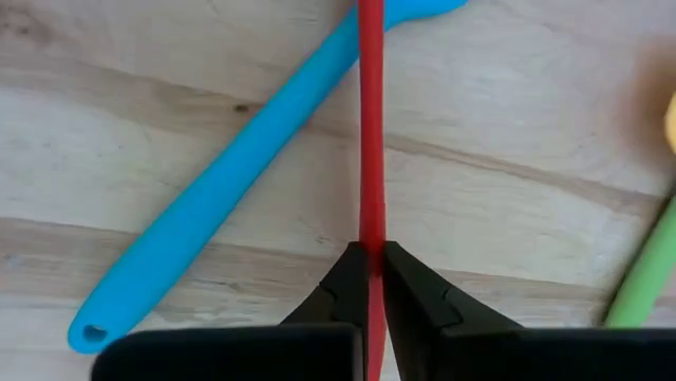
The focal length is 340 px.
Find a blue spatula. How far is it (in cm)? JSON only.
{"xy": [227, 180], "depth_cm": 9.8}
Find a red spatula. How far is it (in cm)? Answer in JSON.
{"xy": [370, 139], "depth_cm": 10.2}
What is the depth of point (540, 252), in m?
0.139
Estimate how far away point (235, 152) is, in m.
0.097
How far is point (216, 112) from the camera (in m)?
0.102
